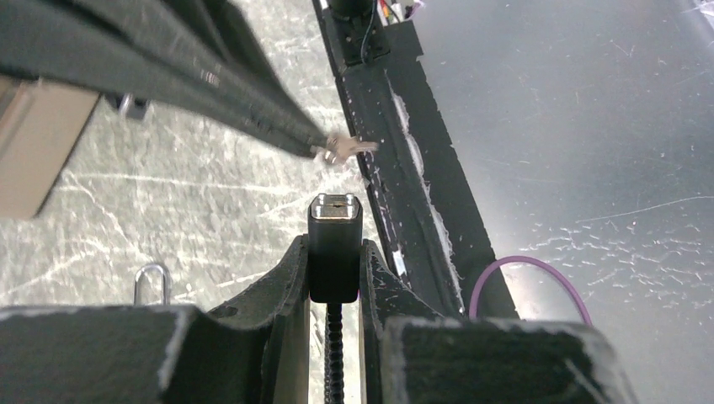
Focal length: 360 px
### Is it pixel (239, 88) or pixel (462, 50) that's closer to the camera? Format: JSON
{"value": "pixel (239, 88)"}

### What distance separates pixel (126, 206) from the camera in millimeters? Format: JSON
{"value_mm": 513}

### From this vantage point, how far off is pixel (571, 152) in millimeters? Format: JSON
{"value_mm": 460}

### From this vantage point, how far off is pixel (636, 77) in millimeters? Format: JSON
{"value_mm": 481}

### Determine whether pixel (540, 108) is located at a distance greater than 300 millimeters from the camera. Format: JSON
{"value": true}

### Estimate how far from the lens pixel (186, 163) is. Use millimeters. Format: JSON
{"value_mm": 521}

